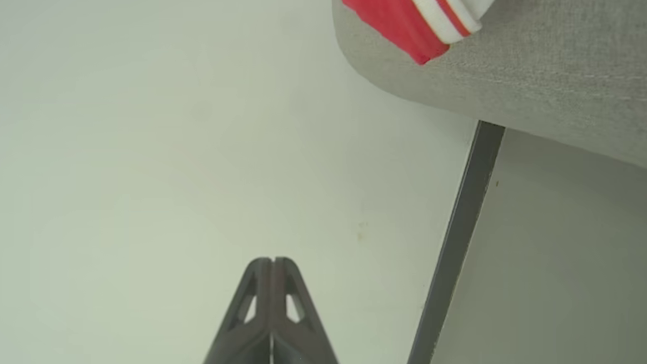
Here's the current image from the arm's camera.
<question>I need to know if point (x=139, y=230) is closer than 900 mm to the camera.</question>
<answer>Yes.</answer>
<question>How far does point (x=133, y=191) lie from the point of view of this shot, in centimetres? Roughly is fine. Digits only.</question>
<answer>57</answer>
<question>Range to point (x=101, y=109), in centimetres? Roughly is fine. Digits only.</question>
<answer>52</answer>
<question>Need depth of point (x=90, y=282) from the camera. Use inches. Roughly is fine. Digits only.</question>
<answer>23</answer>
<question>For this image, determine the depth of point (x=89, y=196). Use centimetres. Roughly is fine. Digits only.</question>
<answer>55</answer>
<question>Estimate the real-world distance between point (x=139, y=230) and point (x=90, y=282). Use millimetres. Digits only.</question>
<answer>121</answer>
